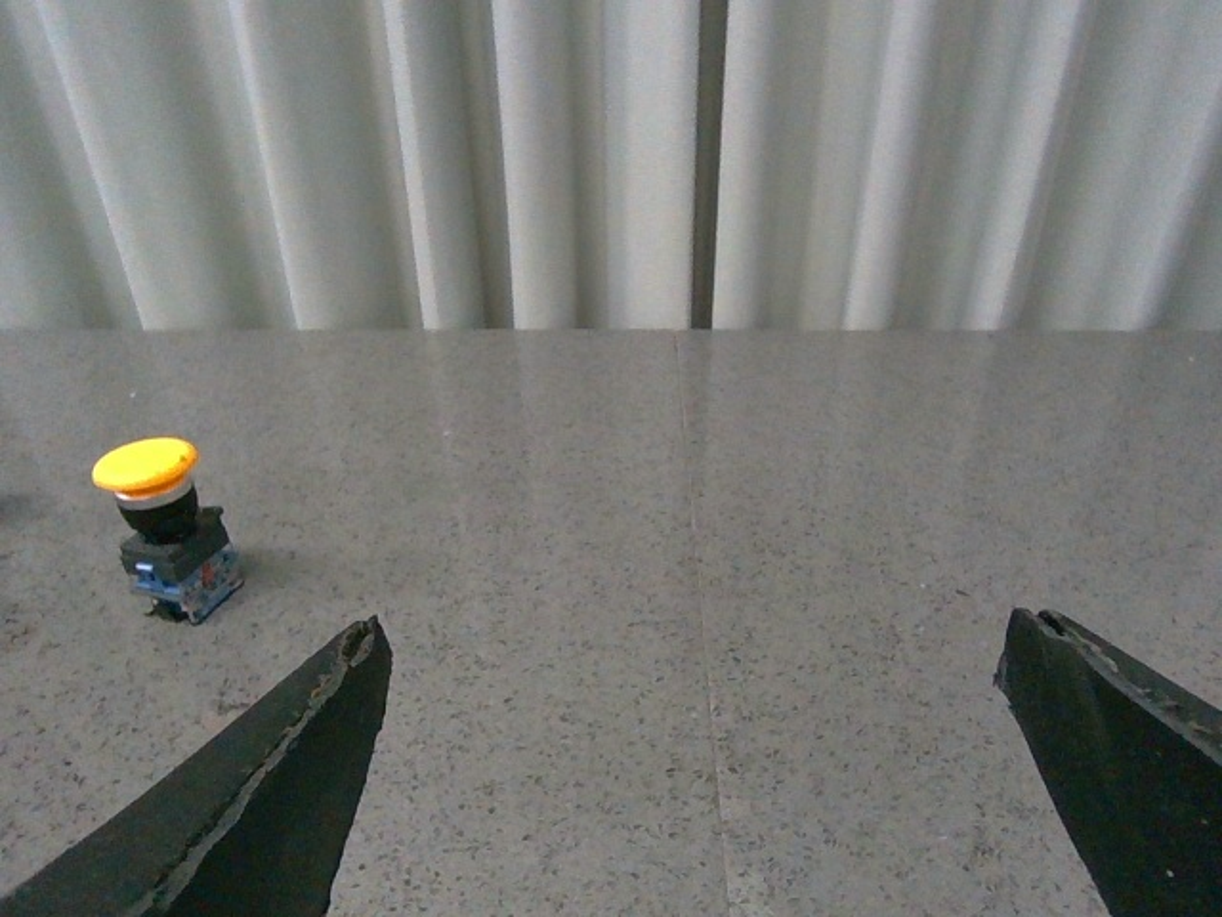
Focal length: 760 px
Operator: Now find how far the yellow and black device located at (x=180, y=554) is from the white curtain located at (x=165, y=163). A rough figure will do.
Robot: roughly 0.48 m
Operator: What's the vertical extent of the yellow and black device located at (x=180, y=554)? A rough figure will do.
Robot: I'd say 0.08 m.
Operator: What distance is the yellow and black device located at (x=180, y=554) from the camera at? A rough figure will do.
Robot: It's roughly 0.33 m from the lens.
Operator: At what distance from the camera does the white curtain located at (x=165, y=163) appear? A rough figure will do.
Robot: Maybe 0.64 m.
